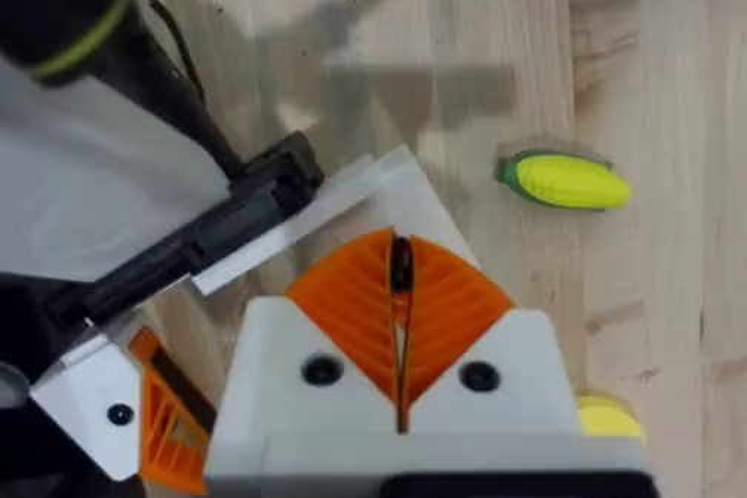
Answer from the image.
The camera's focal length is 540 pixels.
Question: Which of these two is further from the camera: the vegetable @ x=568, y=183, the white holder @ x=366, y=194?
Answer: the vegetable

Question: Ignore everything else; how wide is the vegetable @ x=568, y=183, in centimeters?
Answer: 3.7 cm

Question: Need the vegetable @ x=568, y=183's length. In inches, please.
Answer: 3.6 in

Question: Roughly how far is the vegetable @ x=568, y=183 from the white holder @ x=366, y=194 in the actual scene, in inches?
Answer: 8.3 in

